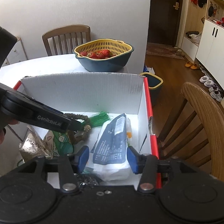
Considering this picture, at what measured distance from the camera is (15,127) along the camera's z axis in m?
0.234

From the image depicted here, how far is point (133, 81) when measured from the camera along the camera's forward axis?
241 millimetres

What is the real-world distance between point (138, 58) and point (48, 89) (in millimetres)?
1199

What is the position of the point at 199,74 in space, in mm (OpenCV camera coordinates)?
(1538, -675, 1871)

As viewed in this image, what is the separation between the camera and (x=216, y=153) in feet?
0.806

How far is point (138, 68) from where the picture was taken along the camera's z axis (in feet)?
4.474

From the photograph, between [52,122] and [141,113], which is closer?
[52,122]

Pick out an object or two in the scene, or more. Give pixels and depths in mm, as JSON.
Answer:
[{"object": "crumpled silver foil bag", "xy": [32, 148], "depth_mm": 196}]

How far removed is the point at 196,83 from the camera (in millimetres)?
1683

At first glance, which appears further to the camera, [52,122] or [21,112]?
[52,122]

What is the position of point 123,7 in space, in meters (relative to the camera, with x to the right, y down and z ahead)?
(0.105, -0.912, 0.875)

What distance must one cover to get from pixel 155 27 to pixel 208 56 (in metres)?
1.272

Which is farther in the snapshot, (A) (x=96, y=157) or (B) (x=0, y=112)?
(A) (x=96, y=157)

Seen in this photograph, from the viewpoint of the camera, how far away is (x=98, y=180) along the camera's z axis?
7.61 inches

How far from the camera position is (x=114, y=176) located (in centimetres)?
17.5

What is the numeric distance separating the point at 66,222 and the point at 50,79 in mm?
269

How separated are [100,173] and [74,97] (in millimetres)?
175

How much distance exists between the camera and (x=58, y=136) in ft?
0.733
